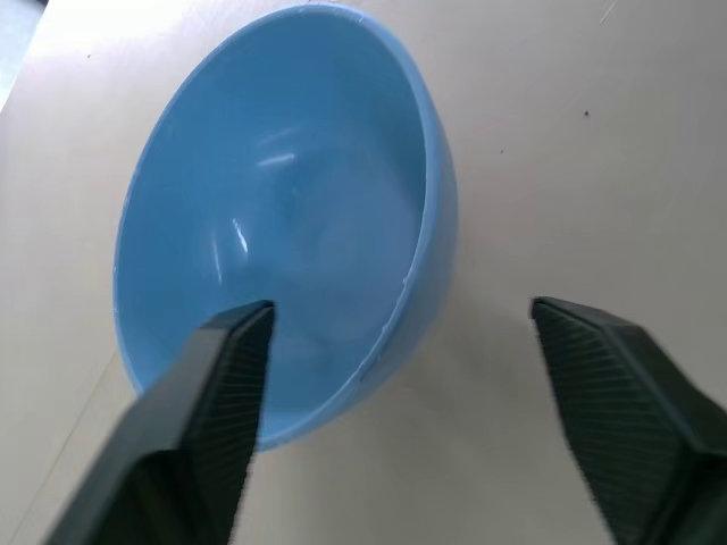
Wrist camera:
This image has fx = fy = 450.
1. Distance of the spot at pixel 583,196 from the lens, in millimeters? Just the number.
127
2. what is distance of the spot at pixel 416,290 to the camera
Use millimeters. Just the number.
93
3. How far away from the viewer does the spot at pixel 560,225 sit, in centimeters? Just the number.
12.8
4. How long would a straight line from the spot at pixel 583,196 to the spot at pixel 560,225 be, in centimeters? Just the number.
1.0
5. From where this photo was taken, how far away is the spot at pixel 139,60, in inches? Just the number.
12.6
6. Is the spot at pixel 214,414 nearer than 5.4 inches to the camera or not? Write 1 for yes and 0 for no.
1
